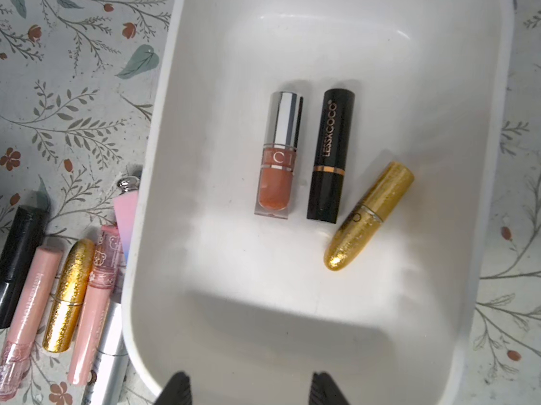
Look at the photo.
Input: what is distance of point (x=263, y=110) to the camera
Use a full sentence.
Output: The camera sees point (x=263, y=110) at a depth of 9.0 in.
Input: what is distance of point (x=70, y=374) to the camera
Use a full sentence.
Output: The camera sees point (x=70, y=374) at a depth of 8.6 in.
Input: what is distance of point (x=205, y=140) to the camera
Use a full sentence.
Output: The camera sees point (x=205, y=140) at a depth of 8.7 in.
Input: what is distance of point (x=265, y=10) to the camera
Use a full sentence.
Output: The camera sees point (x=265, y=10) at a depth of 8.9 in.
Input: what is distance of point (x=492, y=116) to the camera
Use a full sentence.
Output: The camera sees point (x=492, y=116) at a depth of 6.3 in.
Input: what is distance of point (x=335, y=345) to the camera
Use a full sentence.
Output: The camera sees point (x=335, y=345) at a depth of 8.5 in.
